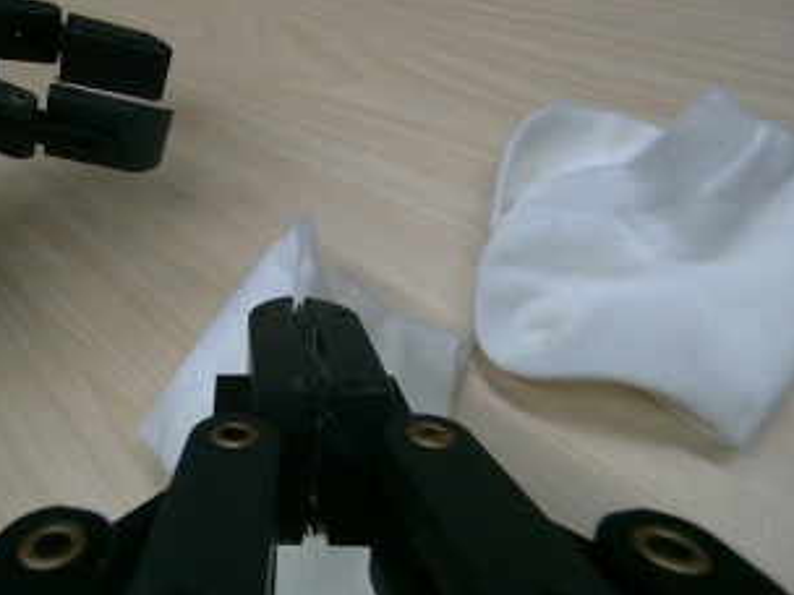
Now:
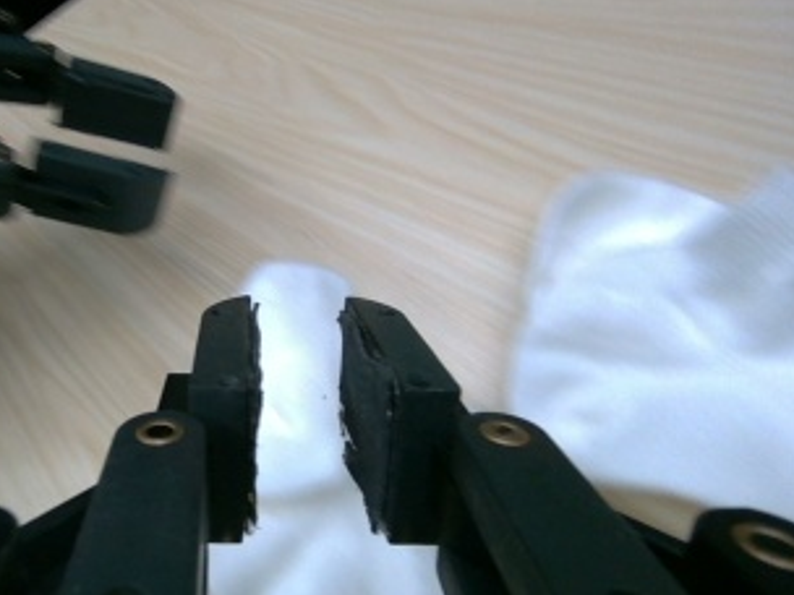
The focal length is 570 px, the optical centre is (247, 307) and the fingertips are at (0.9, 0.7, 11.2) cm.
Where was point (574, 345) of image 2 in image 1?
[531, 260]
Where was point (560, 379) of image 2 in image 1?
[518, 291]
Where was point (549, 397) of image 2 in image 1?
[509, 308]
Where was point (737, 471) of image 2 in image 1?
[674, 360]
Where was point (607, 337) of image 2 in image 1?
[560, 252]
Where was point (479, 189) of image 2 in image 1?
[448, 128]
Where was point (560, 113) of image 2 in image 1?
[523, 55]
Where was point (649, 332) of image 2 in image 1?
[597, 245]
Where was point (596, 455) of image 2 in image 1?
[549, 354]
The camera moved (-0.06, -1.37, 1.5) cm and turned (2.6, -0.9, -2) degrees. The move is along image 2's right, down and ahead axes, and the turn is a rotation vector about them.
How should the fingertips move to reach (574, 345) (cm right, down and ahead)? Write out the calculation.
Same point in image 1: (531, 260)
Lens distortion: small
Without the rotation = (531, 260) rotated by (-2.6, 0.9, 2) degrees = (543, 296)
Parallax in y = 296 − 345 = -49 px
Pixels from centre = 296 − 307 = -11 px
Depth = (focal length × move down − pixels from centre × move ahead) ÷ parallax = (570 × (-1.37) − (-11) × 1.5) ÷ (-49) = (-780.9 − (-16.5)) ÷ (-49) = -764.4 ÷ (-49) = 15.6 cm
Right of the camera = (x − centre x) × depth ÷ focal length = (574 − 247) × 15.6 ÷ 570 = 8.9 cm
Down from the camera = (y − centre y) × depth ÷ focal length = (345 − 307) × 15.6 ÷ 570 = 1.0 cm
Offset = (right, down, depth) − fingertips = (8.9, 1.0, 15.6) − (0.9, 0.7, 11.2) = (8.0, 0.3, 4.4) cm
Between the fingers? no
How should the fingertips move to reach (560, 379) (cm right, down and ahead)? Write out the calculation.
Same point in image 1: (518, 291)
Lens distortion: small
Without the rotation = (518, 291) rotated by (-2.6, 0.9, 2) degrees = (529, 327)
Parallax in y = 327 − 379 = -52 px
Pixels from centre = 327 − 307 = 20 px
Depth = (focal length × move down − pixels from centre × move ahead) ÷ parallax = (570 × (-1.37) − 20 × 1.5) ÷ (-52) = (-780.9 − 30) ÷ (-52) = -810.9 ÷ (-52) = 15.6 cm
Right of the camera = (x − centre x) × depth ÷ focal length = (560 − 247) × 15.6 ÷ 570 = 8.6 cm
Down from the camera = (y − centre y) × depth ÷ focal length = (379 − 307) × 15.6 ÷ 570 = 2.0 cm
Offset = (right, down, depth) − fingertips = (8.6, 2.0, 15.6) − (0.9, 0.7, 11.2) = (7.7, 1.3, 4.4) cm
Between the fingers? no
